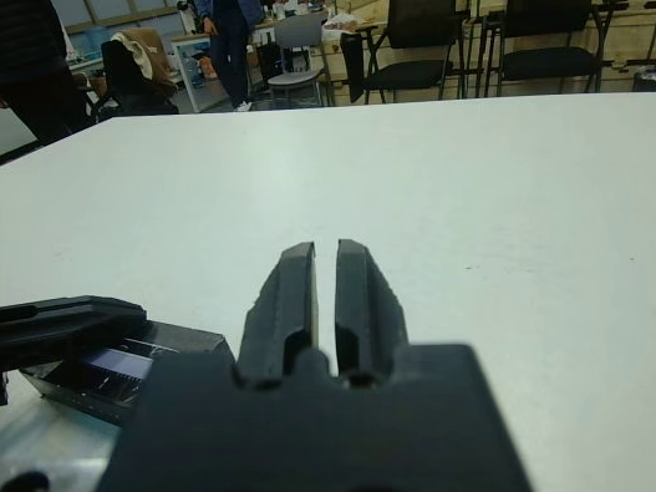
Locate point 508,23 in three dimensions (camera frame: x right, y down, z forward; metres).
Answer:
(1.024, -1.263, 2.160)

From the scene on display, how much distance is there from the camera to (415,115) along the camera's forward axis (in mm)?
556

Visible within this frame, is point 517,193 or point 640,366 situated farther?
point 517,193

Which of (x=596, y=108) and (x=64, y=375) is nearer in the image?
(x=64, y=375)

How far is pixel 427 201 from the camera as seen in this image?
13.55 inches

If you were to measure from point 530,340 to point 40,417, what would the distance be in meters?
0.285

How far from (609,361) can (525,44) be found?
2679mm

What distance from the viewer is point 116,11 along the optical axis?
427.3 cm

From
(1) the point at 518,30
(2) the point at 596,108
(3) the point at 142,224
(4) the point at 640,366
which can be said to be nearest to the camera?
(4) the point at 640,366

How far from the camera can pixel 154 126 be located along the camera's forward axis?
76.2 cm

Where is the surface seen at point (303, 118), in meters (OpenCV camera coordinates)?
(-0.042, -0.213, 0.631)

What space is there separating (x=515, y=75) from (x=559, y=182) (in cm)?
211.1

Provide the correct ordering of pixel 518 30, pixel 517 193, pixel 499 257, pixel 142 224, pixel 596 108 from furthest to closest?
1. pixel 518 30
2. pixel 596 108
3. pixel 142 224
4. pixel 517 193
5. pixel 499 257

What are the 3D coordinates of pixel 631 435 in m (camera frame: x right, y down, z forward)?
(0.131, 0.082, 0.154)

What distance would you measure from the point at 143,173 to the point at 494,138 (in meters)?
0.467

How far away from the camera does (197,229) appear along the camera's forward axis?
0.371 m

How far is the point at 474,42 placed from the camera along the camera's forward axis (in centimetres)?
238.5

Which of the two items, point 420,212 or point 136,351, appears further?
point 420,212

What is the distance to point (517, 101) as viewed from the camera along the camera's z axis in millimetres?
532

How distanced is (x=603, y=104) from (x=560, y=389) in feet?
1.482

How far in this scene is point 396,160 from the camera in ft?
1.417

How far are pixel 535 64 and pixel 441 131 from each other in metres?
2.014

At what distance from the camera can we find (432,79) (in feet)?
7.052
